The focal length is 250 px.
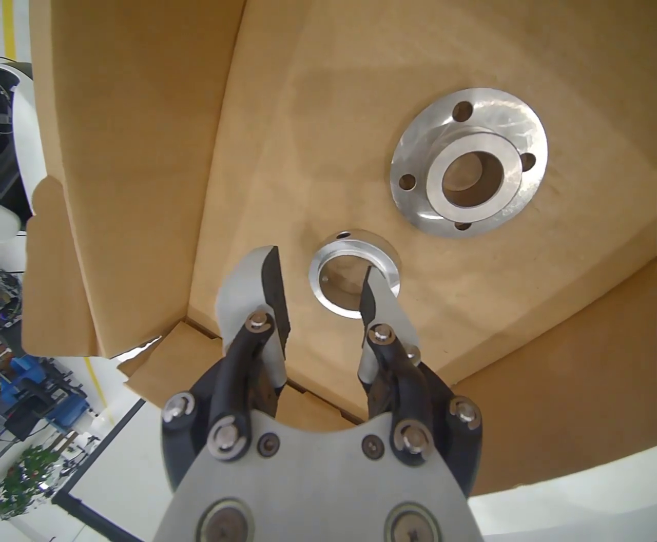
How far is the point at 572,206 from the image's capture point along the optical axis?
0.09m

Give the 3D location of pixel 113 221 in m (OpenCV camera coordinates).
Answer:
(-0.100, -0.025, 0.114)

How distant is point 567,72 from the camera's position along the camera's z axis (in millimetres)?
71

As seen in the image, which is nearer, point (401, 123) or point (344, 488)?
point (344, 488)

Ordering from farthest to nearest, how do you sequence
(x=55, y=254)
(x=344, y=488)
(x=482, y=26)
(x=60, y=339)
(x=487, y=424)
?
1. (x=55, y=254)
2. (x=60, y=339)
3. (x=487, y=424)
4. (x=482, y=26)
5. (x=344, y=488)

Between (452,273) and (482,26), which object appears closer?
(482,26)

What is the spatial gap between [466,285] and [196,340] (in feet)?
0.68

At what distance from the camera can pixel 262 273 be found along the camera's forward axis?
0.332 feet

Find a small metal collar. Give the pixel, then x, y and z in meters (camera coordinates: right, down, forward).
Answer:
(354, 244), at (0.017, -0.015, 0.119)

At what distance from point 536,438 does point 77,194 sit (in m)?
0.23

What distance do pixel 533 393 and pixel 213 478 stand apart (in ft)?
0.48

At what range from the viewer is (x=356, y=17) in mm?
83

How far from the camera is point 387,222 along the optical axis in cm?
11.9

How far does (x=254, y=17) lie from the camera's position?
0.302 ft

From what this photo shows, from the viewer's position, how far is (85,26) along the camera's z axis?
6.2 centimetres

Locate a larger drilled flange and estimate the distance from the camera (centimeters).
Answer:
[470, 161], 9.5 centimeters

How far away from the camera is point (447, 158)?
80 mm

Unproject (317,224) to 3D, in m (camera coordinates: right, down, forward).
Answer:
(-0.002, -0.027, 0.132)

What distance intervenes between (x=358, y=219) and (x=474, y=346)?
0.10 m
